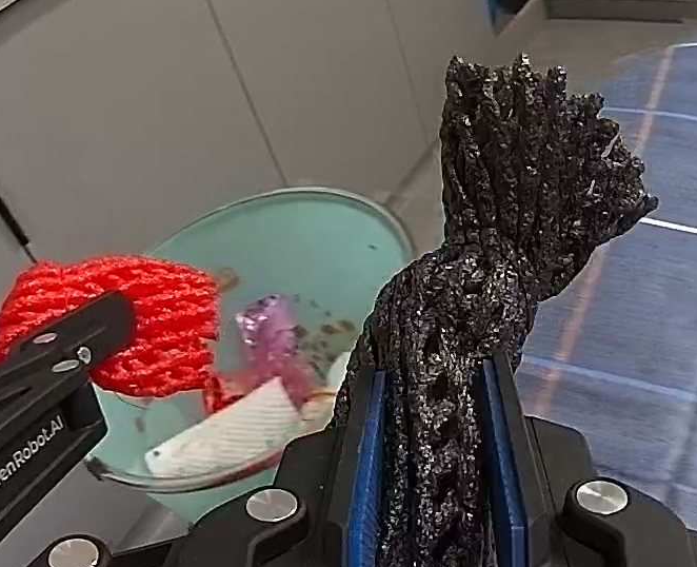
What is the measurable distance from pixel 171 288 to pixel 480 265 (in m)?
0.12

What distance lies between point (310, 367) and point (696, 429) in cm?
26.0

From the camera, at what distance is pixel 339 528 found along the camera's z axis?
0.246 ft

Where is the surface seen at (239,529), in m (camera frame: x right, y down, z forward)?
(-0.014, 0.030, 0.075)

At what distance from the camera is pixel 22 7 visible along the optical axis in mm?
594

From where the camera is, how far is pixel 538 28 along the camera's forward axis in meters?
1.75

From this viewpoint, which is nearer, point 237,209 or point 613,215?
point 613,215

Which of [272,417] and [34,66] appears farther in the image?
[34,66]

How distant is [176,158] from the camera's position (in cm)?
82.7

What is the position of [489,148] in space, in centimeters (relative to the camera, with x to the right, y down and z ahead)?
(2.9, -2.8, 13.3)

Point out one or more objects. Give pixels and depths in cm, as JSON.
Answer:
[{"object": "red netting", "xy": [139, 301], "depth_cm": 20.5}, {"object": "bin", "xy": [329, 222], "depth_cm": 41.4}]

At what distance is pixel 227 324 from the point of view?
46.8 cm

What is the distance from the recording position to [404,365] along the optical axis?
0.12m

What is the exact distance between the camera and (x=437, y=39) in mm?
1287

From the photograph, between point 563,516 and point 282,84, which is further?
point 282,84

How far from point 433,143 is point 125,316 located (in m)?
1.25

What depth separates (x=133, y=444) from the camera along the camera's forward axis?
0.39 meters

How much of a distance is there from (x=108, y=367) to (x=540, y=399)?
0.15 m
